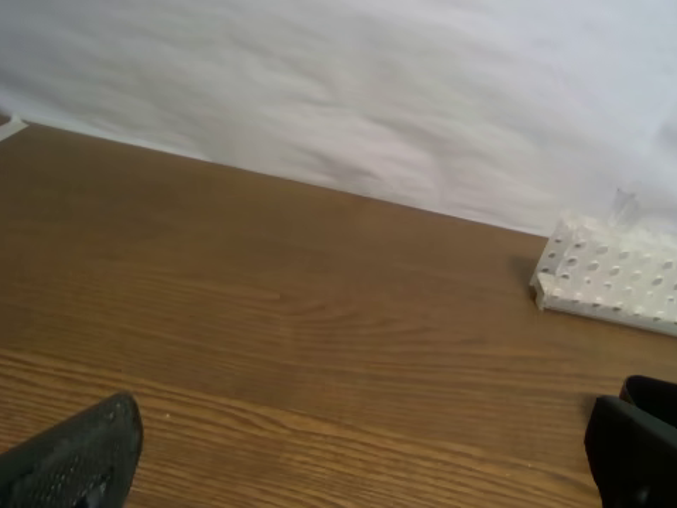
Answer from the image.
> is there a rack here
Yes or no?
Yes
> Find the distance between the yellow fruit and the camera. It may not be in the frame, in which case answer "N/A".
N/A
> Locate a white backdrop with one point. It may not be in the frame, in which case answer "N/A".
341,84
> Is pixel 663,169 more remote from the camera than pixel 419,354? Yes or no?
Yes
